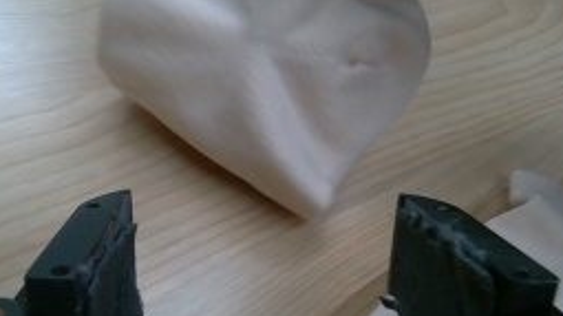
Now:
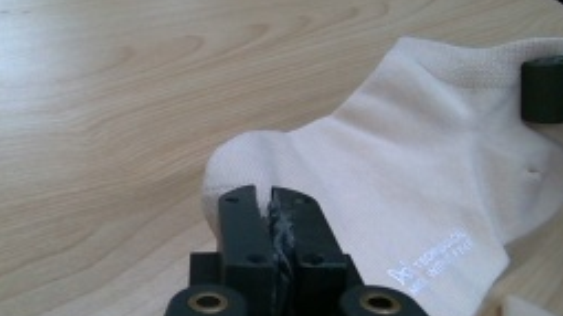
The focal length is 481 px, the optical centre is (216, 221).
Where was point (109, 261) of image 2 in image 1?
[97, 122]
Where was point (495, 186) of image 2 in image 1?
moved
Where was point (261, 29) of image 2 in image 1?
out of view
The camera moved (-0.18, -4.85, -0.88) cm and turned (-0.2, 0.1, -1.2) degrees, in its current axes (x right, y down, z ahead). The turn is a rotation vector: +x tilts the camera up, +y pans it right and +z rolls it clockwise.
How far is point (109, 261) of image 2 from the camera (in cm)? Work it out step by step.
Match in image 1: (97, 122)
Lens distortion: small
Corrected for the turn = (97, 122) rotated by (0.2, -0.1, 1.2) degrees = (98, 118)
Disparity in y = 118 - 261 = -143 px
Pixels from centre = 118 - 221 = -103 px
Depth = (focal length * move down - pixels from centre * move ahead) / disparity = (481 * (-4.85) - (-103) * (-0.88)) / (-143) = (-2332.85 - 90.64) / (-143) = -2423.49 / (-143) = 16.9 cm
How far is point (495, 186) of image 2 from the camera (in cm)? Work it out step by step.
Match in image 1: it moved, so can't triangulate
Depth by eye ≈ 16.8 cm
